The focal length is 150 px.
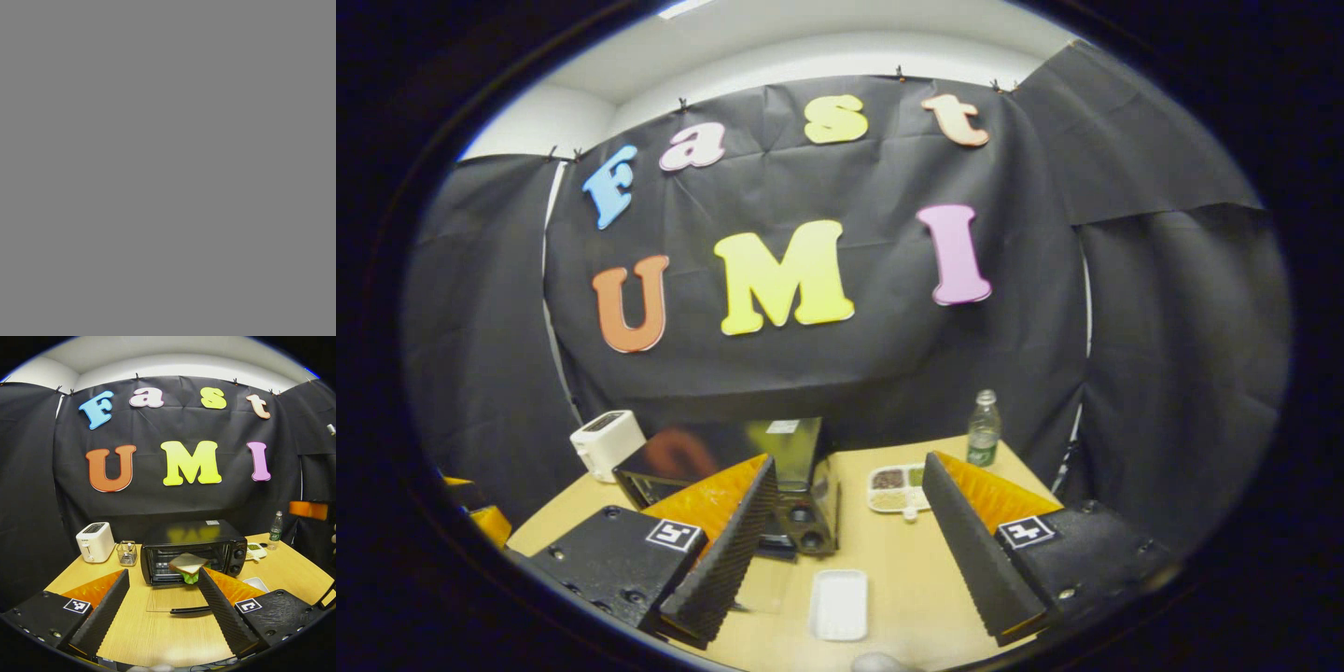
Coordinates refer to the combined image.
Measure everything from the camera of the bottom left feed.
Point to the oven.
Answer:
(193, 550)

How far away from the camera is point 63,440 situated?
67.1 cm

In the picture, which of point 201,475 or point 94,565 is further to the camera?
point 201,475

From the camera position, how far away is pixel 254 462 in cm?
74.3

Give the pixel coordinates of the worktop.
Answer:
[149,634]

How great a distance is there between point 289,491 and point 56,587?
1389mm

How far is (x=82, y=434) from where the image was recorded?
70.9cm

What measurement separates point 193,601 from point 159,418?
969 millimetres

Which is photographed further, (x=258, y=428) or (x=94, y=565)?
(x=258, y=428)

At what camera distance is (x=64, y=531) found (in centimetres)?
72.9

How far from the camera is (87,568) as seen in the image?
1.623 ft

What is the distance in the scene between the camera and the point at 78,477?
2.396 feet

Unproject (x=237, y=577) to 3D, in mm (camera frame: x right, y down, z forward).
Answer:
(245, 289, 419)

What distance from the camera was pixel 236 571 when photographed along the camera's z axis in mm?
384

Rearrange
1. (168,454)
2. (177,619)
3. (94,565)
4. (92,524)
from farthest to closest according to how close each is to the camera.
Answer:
(168,454), (92,524), (94,565), (177,619)

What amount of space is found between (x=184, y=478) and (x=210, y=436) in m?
0.322

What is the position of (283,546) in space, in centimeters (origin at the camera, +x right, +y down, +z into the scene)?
(58.8, 23.7, 55.3)

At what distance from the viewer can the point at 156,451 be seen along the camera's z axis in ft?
2.471

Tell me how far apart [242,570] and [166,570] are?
28.7cm
